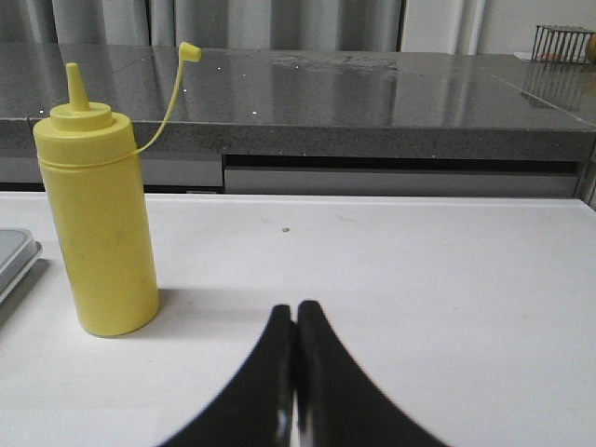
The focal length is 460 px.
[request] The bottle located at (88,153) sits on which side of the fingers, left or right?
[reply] Left.
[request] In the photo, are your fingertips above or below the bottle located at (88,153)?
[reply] Below.
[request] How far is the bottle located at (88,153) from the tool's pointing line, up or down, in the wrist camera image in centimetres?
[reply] Up: 0.4 cm.
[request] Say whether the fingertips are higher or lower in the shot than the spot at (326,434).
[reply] Higher.
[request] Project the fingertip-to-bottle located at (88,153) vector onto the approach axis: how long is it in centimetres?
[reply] 18.7 cm.
